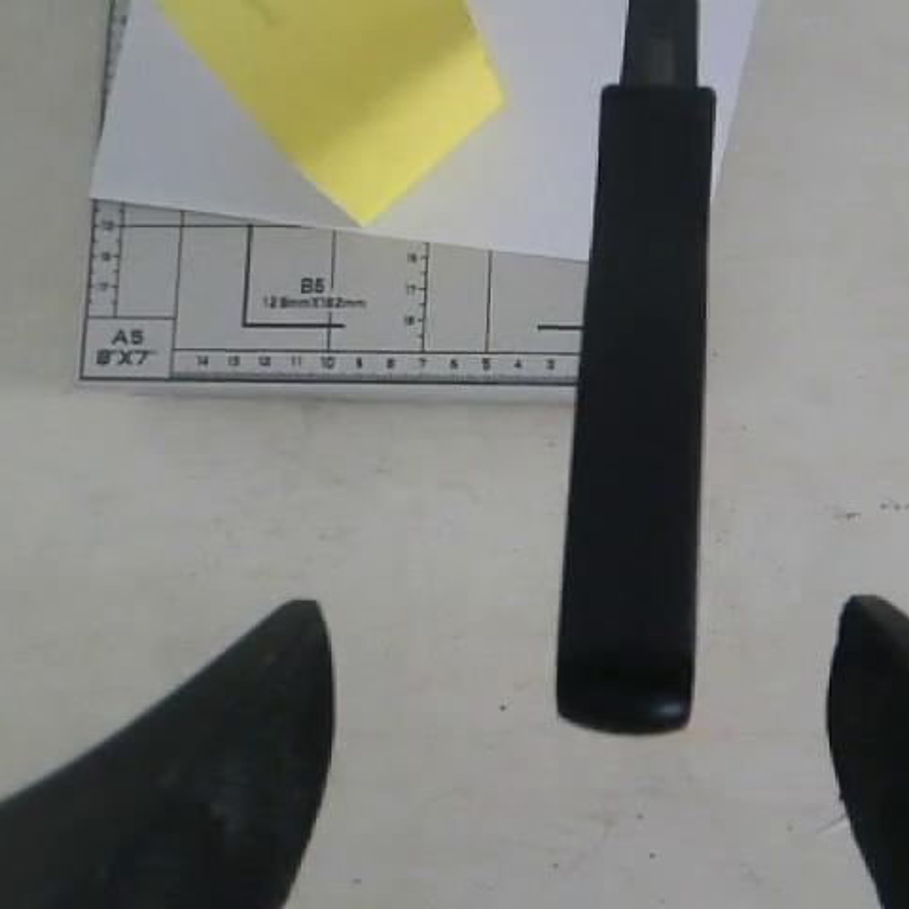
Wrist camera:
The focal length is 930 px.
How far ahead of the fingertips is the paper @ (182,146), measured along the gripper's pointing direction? Around 221 mm forward.
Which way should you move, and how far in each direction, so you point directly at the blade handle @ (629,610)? 6 mm right and 5 mm up should do it.
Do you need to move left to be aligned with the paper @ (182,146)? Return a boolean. true
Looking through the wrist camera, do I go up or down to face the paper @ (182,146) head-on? Go up.
